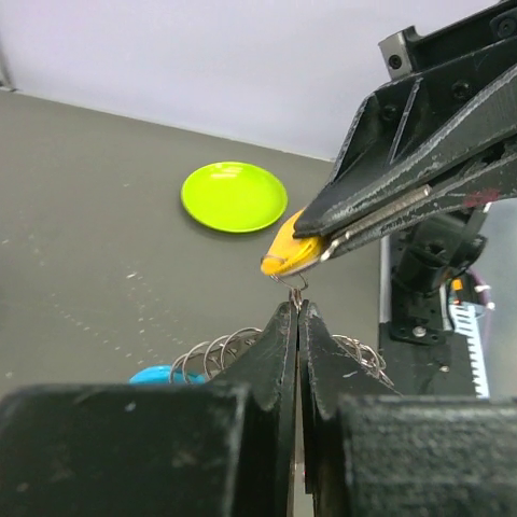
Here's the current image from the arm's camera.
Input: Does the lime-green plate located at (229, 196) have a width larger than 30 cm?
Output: no
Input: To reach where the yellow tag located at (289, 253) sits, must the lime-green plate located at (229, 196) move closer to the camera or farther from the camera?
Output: closer
